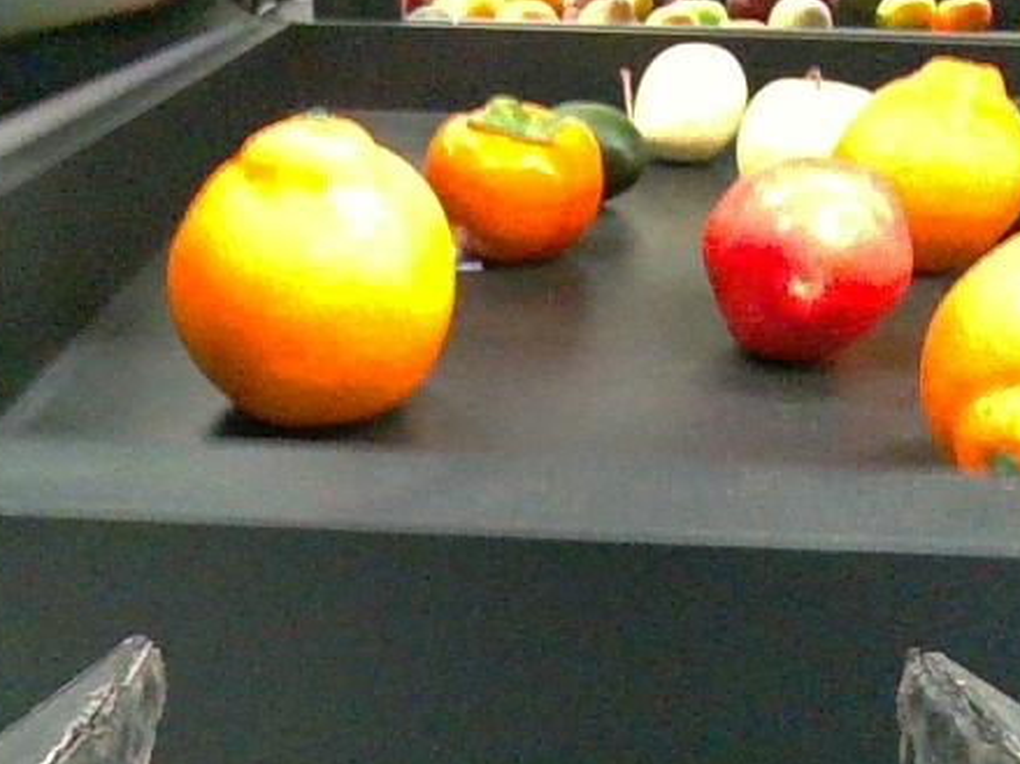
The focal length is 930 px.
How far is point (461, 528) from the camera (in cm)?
14.9
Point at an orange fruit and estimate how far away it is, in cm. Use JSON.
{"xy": [312, 251], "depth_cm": 25.1}
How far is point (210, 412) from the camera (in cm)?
29.5
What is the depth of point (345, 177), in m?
0.256
